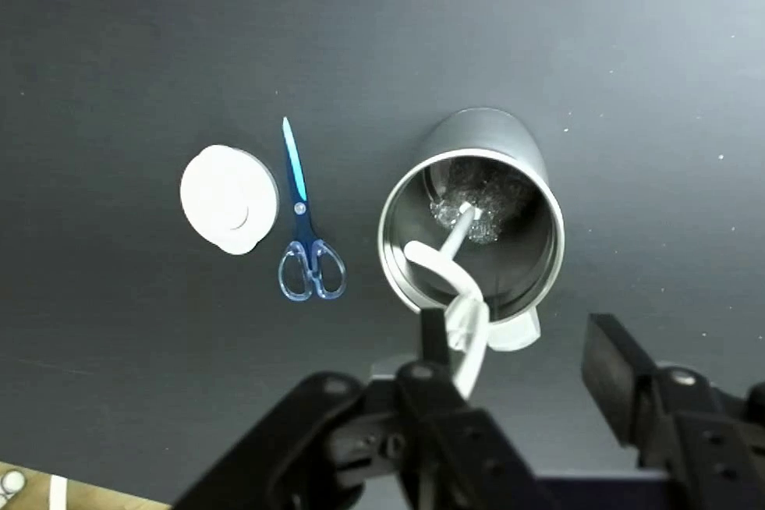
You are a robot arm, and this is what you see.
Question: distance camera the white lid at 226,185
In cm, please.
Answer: 49 centimetres.

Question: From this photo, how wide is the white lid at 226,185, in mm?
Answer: 88 millimetres.

